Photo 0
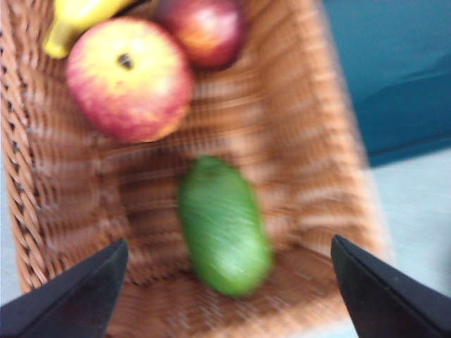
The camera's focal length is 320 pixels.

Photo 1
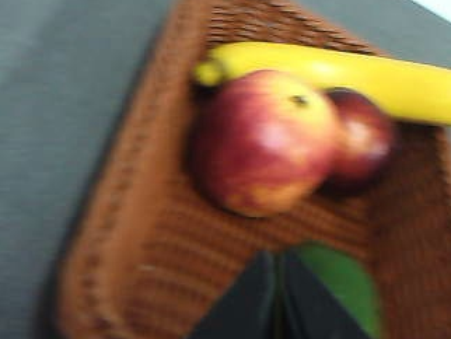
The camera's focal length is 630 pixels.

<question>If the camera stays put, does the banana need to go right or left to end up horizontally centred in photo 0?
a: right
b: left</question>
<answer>a</answer>
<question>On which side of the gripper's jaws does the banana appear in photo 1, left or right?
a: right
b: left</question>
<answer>a</answer>
